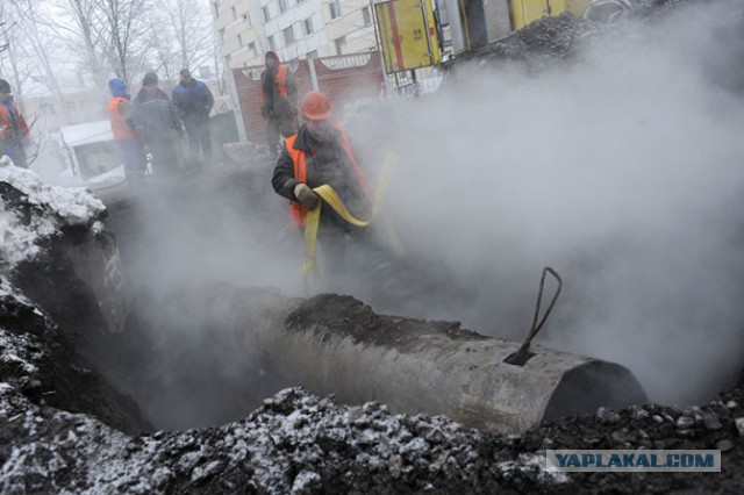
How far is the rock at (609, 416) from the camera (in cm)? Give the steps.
Edge pixels: (596, 412), (619, 420)
True size ≈ 8.7 cm
Size in pixels = sqrt((619 - 596)^2 + (420 - 412)^2) = 24 px
Focal length ≈ 530 px
Depth = focal length * true size / size in pixels = 530 * 8.7 / 24 = 192.1 cm
